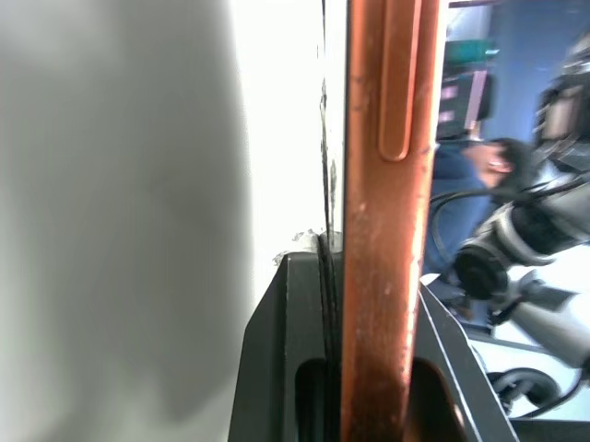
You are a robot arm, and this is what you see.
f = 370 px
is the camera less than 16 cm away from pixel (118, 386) yep
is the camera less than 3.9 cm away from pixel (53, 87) nope
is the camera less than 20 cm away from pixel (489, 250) nope
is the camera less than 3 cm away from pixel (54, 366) nope
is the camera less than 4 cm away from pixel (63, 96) nope
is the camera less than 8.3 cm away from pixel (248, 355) yep
